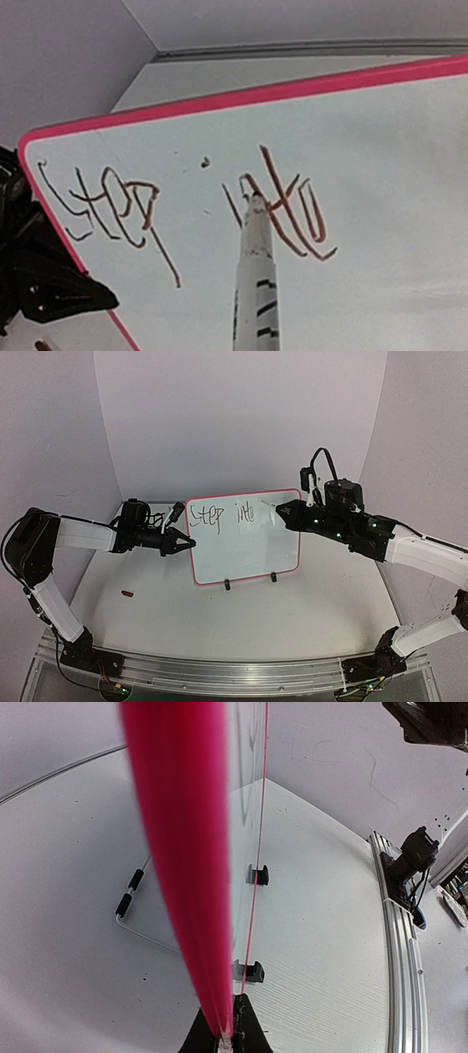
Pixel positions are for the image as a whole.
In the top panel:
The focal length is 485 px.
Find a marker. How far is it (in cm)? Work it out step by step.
Pixel: (253, 280)
Edge pixels: (234, 331), (279, 331)
Apparent span = 279 − 234 = 45 px
True span ≈ 1.0 cm
Distance = focal length × true span / apparent span = 485 × 1.0 / 45 = 10.8 cm
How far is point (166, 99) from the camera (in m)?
0.780
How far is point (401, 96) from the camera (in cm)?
17.2
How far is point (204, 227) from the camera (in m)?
0.249
